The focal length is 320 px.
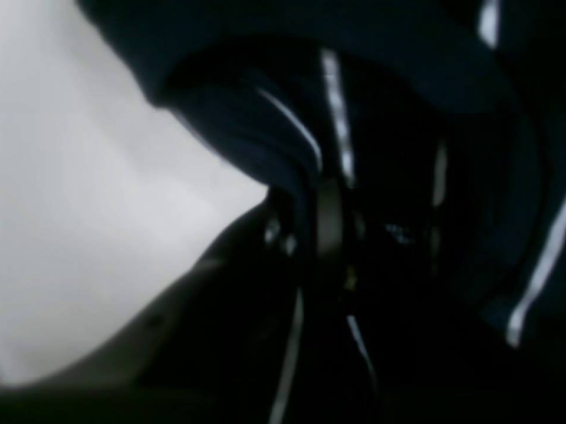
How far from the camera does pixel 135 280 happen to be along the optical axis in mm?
152

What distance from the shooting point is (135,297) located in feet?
0.515

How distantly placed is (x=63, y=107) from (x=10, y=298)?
0.121 meters

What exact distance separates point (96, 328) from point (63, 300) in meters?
0.021

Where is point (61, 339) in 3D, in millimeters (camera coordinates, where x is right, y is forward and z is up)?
(-122, 186, -71)

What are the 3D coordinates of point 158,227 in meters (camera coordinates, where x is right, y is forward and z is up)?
(-0.051, 0.136, -0.006)

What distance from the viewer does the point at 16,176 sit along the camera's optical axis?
0.140 metres

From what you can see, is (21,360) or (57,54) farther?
(21,360)

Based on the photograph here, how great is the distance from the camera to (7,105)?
0.125m

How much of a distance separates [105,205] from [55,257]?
0.045m

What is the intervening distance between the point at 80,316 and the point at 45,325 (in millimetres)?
29

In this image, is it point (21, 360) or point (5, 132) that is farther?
point (21, 360)

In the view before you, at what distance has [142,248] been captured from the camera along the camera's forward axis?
0.143 m

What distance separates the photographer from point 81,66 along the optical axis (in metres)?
0.112

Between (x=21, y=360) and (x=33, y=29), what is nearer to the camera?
(x=33, y=29)

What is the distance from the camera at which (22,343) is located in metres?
0.197

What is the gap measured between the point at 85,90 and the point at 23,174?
0.051 meters

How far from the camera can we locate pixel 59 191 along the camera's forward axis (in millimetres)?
138

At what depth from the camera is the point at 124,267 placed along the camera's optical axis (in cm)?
15.0

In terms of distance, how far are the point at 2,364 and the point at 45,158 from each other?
0.550 ft

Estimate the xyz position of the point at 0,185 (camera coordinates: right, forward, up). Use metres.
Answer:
(-0.118, 0.144, 0.011)
